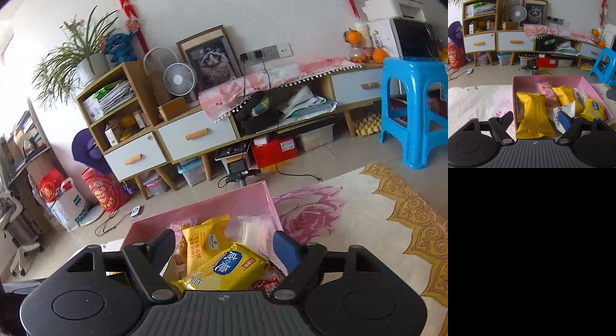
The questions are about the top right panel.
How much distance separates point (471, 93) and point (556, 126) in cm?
27.3

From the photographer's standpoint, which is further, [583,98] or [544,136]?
[583,98]

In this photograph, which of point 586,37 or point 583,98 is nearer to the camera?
point 583,98

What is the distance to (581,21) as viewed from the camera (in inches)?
39.70

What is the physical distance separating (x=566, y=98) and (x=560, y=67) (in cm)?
101.2

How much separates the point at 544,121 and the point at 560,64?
1.095 metres

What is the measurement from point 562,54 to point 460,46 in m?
1.210

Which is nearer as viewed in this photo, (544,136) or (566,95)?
(544,136)

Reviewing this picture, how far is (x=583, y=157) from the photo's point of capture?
0.037 m

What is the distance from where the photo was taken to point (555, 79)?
0.316 metres

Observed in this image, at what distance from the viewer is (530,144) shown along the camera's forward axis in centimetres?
5.3

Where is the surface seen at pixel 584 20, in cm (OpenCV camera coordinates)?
(72.2, -91.1, 99.9)

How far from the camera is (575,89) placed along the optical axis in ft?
1.030

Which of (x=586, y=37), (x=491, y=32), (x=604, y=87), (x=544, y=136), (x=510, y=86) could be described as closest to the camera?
(x=544, y=136)

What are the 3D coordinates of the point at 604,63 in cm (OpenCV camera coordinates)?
(110.7, -34.4, 115.4)

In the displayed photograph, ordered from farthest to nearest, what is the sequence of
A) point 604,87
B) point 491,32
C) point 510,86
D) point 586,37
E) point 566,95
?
point 586,37
point 491,32
point 604,87
point 510,86
point 566,95

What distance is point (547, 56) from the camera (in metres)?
1.065

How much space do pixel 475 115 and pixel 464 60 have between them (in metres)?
1.168

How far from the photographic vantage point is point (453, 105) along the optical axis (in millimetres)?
224

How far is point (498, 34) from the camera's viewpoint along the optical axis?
2.682 ft

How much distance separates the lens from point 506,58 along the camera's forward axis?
1.046 meters

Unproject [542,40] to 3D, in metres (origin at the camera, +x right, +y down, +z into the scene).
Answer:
(0.100, -0.442, 0.911)

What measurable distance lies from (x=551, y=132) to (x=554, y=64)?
103.8 centimetres
